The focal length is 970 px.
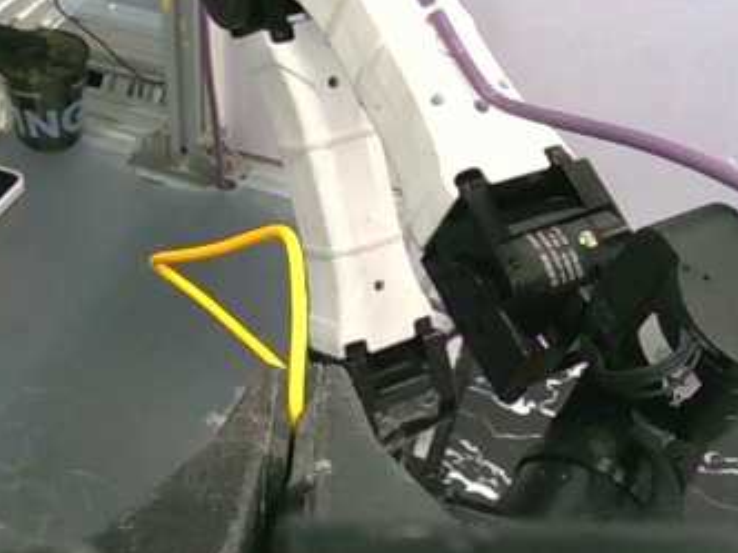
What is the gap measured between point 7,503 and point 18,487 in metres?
0.014

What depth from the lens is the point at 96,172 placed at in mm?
895

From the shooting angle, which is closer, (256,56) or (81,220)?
(256,56)

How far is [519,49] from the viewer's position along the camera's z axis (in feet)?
2.572

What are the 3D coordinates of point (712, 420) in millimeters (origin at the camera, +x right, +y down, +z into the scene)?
(116, 49, 329)

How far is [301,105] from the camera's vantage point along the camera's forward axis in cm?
53.3

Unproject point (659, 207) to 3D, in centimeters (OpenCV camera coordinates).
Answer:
(25.2, -6.0, 84.3)

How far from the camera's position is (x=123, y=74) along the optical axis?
99.3 cm

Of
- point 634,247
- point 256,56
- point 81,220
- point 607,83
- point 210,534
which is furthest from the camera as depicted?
point 81,220

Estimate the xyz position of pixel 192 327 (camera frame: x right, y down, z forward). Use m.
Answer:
(-0.142, 0.041, 0.769)

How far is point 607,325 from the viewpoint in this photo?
0.348m

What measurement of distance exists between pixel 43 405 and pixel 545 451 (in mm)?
457

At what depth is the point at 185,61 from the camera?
83.7 centimetres

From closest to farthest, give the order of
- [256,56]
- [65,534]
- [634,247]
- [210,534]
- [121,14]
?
[210,534]
[634,247]
[256,56]
[65,534]
[121,14]

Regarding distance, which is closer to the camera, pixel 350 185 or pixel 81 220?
pixel 350 185

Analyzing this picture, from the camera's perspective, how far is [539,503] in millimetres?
341

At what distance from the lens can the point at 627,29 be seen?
2.442 ft

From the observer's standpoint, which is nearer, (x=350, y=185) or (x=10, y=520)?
(x=350, y=185)

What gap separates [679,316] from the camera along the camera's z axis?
31.5cm

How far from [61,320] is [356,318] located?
12.21 inches

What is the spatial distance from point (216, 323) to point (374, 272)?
25.1cm

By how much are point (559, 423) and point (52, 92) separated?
64.6cm
